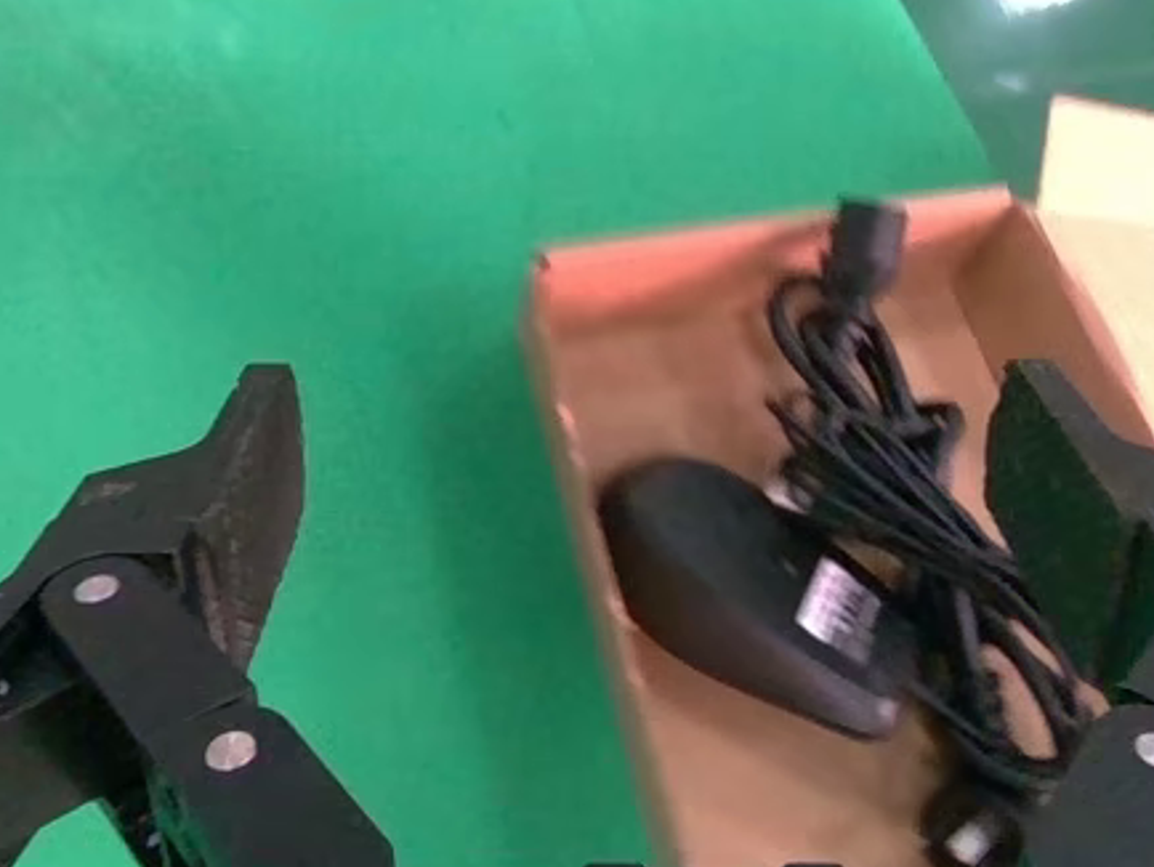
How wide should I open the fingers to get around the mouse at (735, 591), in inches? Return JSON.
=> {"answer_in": 2.0}
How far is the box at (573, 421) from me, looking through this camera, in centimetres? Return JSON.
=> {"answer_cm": 37.1}
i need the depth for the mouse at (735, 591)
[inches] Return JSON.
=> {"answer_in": 12.6}
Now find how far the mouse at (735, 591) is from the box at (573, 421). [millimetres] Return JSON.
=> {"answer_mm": 81}
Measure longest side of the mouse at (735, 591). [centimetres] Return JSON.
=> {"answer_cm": 10.1}
